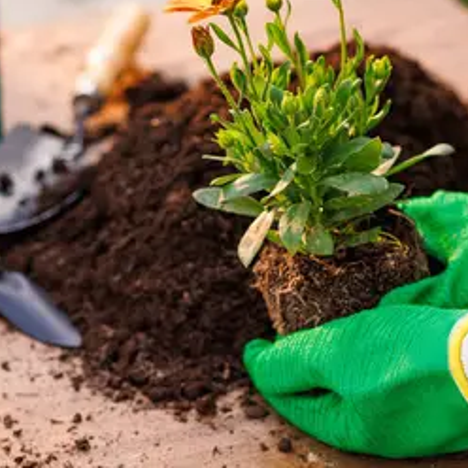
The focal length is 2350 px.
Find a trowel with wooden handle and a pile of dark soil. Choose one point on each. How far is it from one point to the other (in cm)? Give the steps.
Trowel with wooden handle: at (50, 148), depth ≈ 212.9 cm
Pile of dark soil: at (187, 250), depth ≈ 191.3 cm
Gap across the image ≈ 14.4 cm
Depth gap = 212.9 − 191.3 = 21.6 cm
Total distance = √(gap across the image² + depth gap²) = √(14.4² + 21.6²) = 26.0 cm
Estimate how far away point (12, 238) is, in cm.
204.0
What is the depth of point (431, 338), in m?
1.701
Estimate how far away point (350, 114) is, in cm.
174.8
